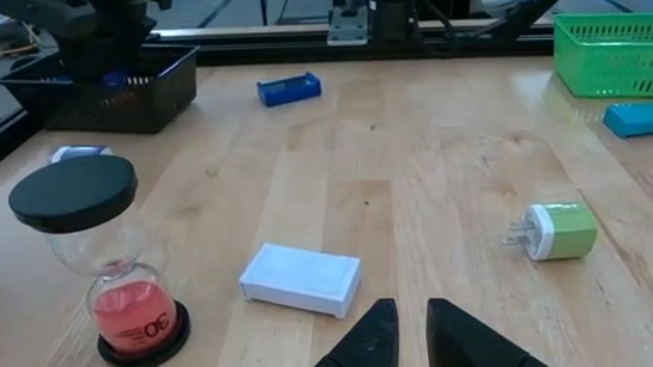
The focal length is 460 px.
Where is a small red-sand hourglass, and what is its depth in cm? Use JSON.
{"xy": [70, 200], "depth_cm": 17.1}
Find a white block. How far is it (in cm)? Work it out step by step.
Location: (295, 277)
Endpoints: (248, 267), (356, 290)
Span in pixels = √((356 - 248)² + (290 - 267)²) = 110 px
Real span ≈ 6.4 cm
Depth = focal length × real span / span in pixels = 460 × 6.4 / 110 = 26.8 cm
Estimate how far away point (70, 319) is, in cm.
25.4
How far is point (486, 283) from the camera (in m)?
0.27
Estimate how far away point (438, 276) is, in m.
0.27
